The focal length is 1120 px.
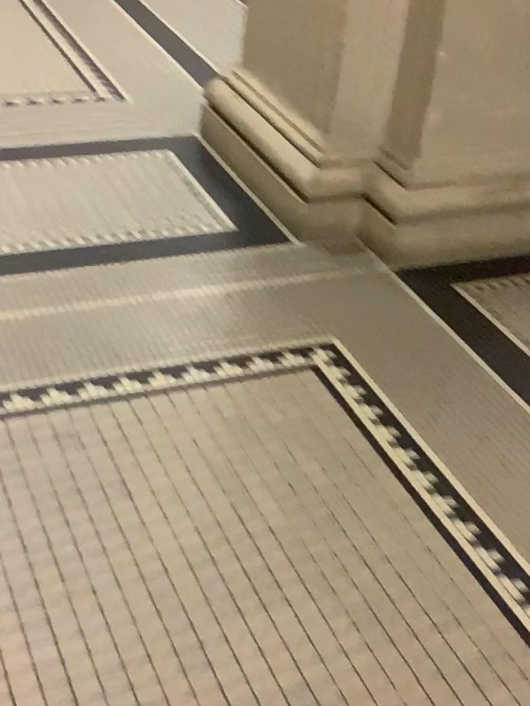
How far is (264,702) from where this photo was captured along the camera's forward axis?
1764mm

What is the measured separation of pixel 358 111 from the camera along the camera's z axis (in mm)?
3051

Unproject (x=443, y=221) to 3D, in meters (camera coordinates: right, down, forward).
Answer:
(0.49, -0.36, 3.06)

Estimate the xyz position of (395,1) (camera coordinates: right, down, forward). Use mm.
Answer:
(341, -918, 2914)

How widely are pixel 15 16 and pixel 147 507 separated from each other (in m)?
3.12

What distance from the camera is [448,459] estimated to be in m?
2.36

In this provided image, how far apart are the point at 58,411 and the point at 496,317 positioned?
1.19 m

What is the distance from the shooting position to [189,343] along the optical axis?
262 cm

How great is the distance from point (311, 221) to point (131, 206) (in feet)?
1.71

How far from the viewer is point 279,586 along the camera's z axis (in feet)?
6.51

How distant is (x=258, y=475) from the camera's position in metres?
2.25

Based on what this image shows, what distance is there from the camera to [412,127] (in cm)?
303

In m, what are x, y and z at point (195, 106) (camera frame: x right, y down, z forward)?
(-0.24, -0.86, 3.92)

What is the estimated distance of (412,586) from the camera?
2.02 meters

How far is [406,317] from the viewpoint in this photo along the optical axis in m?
2.85
